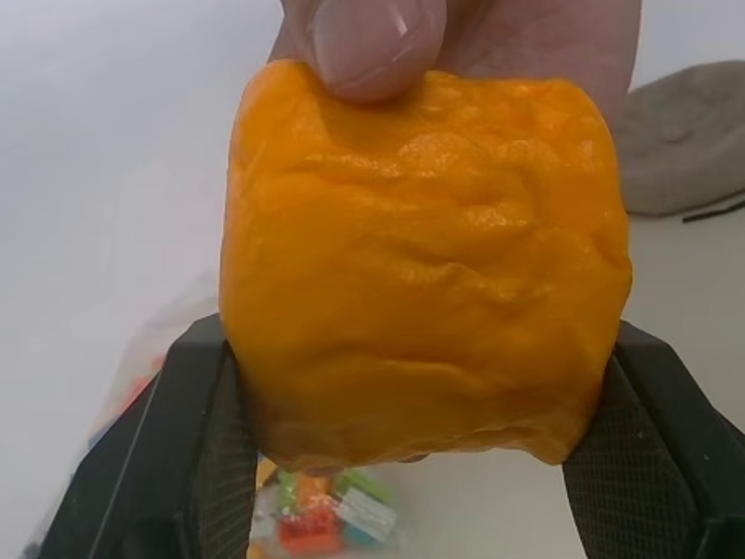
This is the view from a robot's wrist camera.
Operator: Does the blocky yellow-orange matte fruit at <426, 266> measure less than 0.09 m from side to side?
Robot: yes
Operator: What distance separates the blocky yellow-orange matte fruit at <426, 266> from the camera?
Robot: 0.075 m
